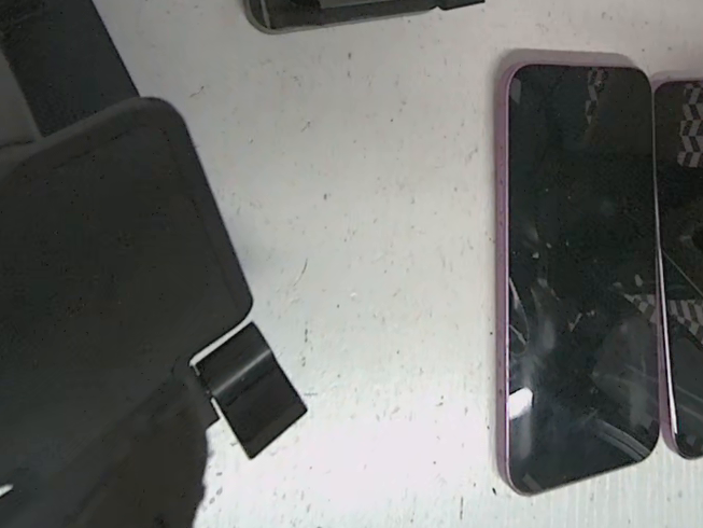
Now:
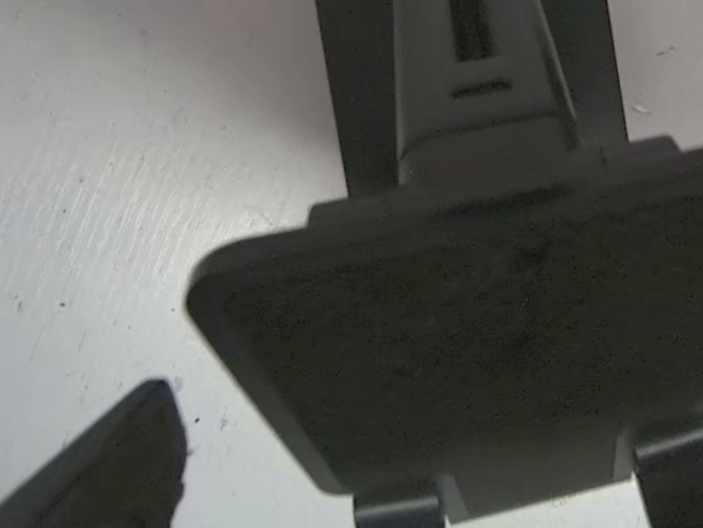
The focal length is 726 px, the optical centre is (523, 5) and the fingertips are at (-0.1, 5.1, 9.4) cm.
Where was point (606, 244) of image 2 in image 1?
[43, 203]
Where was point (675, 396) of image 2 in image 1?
[192, 313]
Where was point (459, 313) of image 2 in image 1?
out of view
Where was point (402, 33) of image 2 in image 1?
out of view
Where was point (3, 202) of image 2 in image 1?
out of view
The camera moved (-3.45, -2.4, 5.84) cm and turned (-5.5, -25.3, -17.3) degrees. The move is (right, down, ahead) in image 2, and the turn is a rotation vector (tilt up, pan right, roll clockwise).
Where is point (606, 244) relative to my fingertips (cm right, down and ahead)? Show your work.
Match in image 1: (43, 203)
Lens distortion: small
With the camera's turn undone = (43, 203) rotated by (5.5, 25.3, 17.3) degrees = (399, 23)
Shift in y = 23 - 244 = -221 px
Pixels from centre = 23 - 5 = 18 px
Depth = (focal length × move down - pixels from centre × move ahead) / shift = (726 × (-2.4) - 18 × 5.84) / (-221) = (-1742.4 - 105.12) / (-221) = -1847.52 / (-221) = 8.4 cm
Right of the camera ≈ 0.9 cm
Down from the camera ≈ 2.6 cm
From the fingertips = (right, down, depth) - fingertips = (0.9, 2.6, 8.4) - (-0.1, 5.1, 9.4) = (1.0, -2.5, -1.0) cm
Between the fingers? no
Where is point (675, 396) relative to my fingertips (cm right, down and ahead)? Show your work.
Match in image 1: (192, 313)
Lens distortion: small
With the camera's turn undone = (192, 313) rotated by (5.5, 25.3, 17.3) degrees = (478, 154)
Shift in y = 154 - 396 = -242 px
Pixels from centre = 154 - 5 = 149 px
Depth = (focal length × move down - pixels from centre × move ahead) / shift = (726 × (-2.4) - 149 × 5.84) / (-242) = (-1742.4 - 870.16) / (-242) = -2612.56 / (-242) = 10.8 cm
Right of the camera ≈ 2.2 cm
Down from the camera ≈ 5.4 cm
From the fingertips = (right, down, depth) - fingertips = (2.2, 5.4, 10.8) - (-0.1, 5.1, 9.4) = (2.3, 0.3, 1.4) cm
Between the fingers? maybe
